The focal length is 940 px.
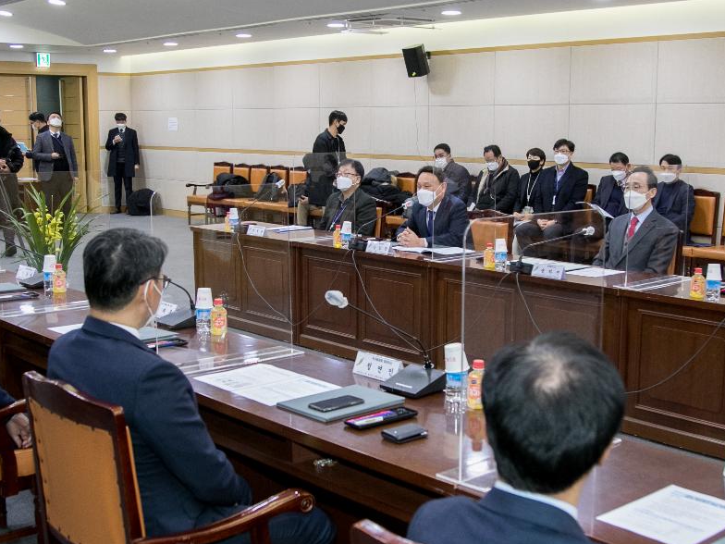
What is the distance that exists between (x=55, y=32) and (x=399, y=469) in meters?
11.9

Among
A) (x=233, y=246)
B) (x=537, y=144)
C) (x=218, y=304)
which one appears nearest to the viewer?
(x=218, y=304)

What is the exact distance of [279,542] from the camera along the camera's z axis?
2.35 metres

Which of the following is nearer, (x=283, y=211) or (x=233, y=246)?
(x=233, y=246)

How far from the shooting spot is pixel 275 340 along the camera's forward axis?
393cm

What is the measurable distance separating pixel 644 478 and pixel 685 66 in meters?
7.36

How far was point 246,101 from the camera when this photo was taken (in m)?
13.8

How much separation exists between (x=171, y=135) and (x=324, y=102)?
3.83 metres

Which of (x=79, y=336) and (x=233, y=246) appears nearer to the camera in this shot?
(x=79, y=336)

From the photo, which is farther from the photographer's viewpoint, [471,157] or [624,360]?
[471,157]

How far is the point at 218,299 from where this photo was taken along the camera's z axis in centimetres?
390

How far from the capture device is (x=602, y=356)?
4.62 ft

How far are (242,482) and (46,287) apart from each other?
2.67m

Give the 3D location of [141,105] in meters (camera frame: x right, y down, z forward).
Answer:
(-3.79, -2.84, 15.89)

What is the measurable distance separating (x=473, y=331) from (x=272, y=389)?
0.78 meters

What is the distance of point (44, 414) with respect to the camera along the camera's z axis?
2188mm

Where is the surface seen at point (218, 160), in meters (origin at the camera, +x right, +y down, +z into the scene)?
(-2.22, -1.72, 14.38)

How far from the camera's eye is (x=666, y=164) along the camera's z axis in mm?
8583

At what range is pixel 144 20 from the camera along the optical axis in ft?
35.6

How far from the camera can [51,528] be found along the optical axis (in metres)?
2.32

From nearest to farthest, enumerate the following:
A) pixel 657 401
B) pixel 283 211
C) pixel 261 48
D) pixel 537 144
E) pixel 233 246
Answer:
pixel 657 401, pixel 233 246, pixel 283 211, pixel 537 144, pixel 261 48

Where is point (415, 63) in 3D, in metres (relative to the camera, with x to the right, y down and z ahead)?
(0.62, -2.43, 10.92)

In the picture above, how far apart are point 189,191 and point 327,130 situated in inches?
174
